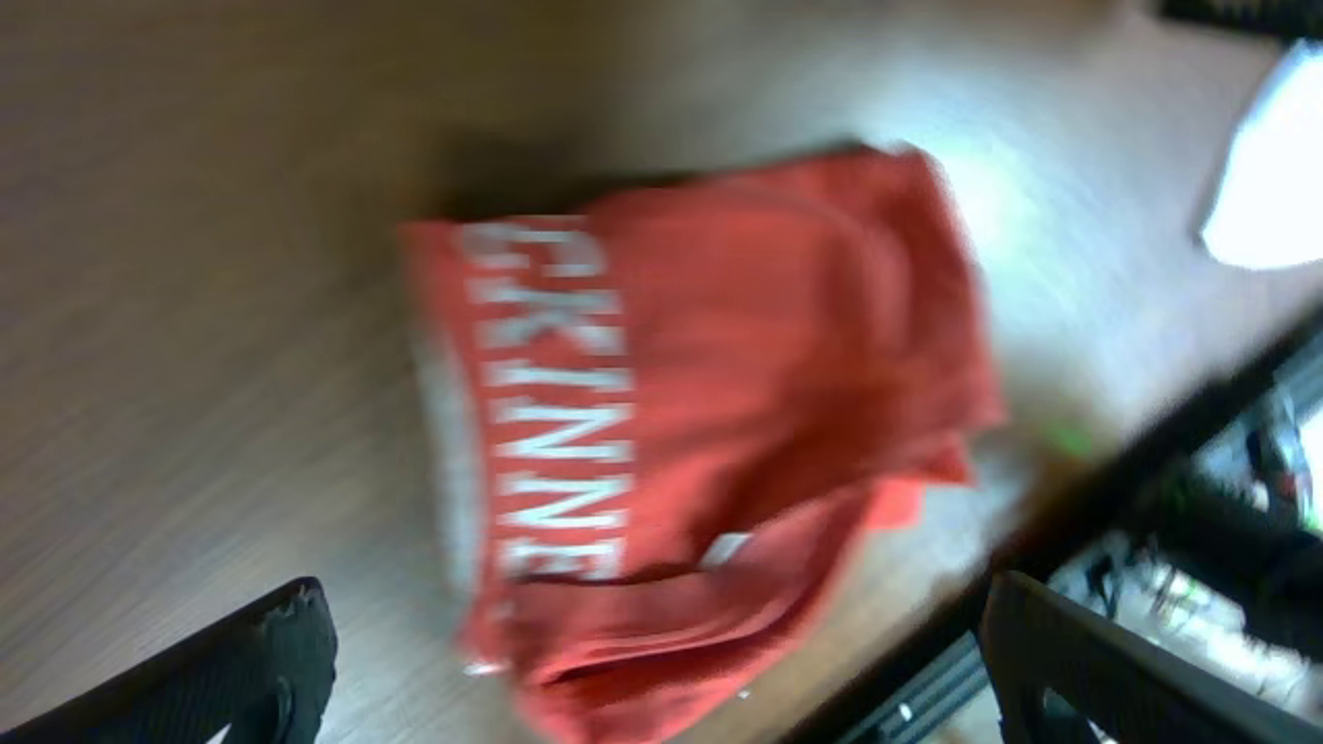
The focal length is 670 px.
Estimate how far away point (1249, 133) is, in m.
0.364
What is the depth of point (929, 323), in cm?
26.4
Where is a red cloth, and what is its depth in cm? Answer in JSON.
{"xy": [714, 333], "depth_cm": 24.6}
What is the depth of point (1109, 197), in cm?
34.7
